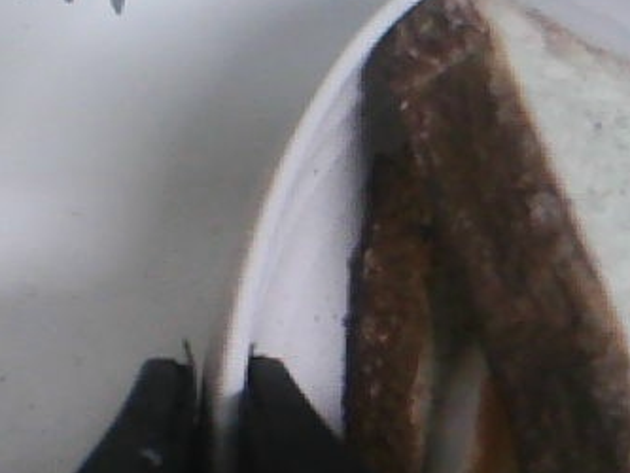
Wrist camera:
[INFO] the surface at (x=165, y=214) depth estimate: 19.6 cm
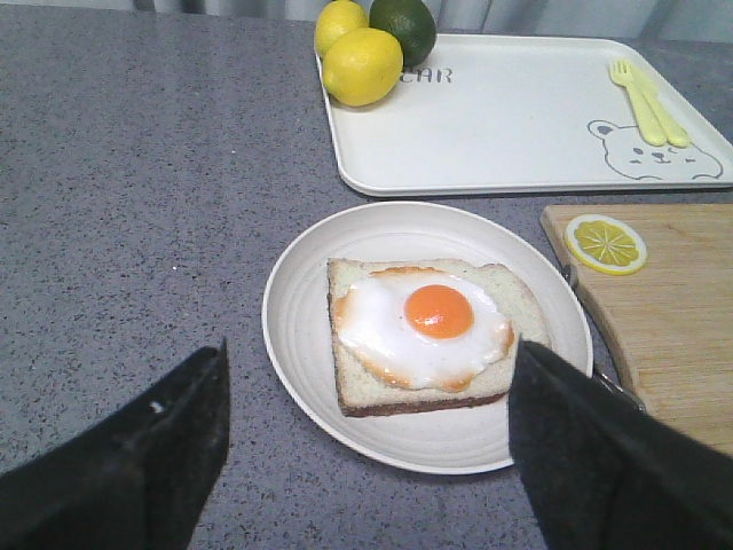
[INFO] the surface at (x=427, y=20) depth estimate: 56.2 cm
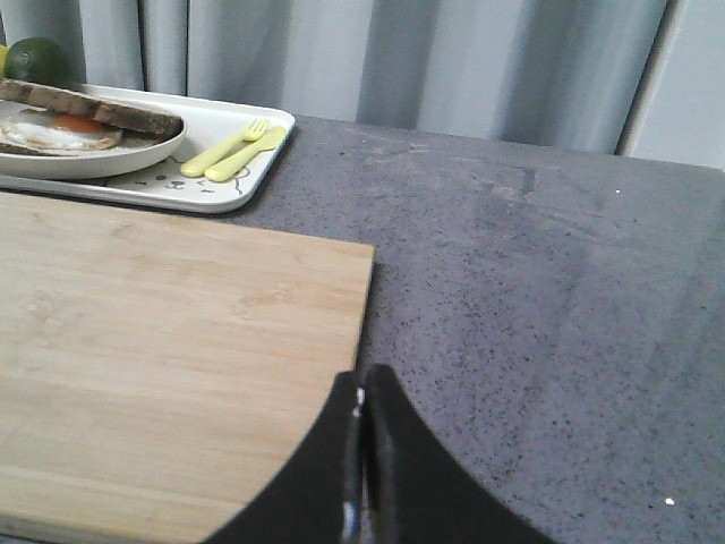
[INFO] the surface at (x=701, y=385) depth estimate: 33.2 cm
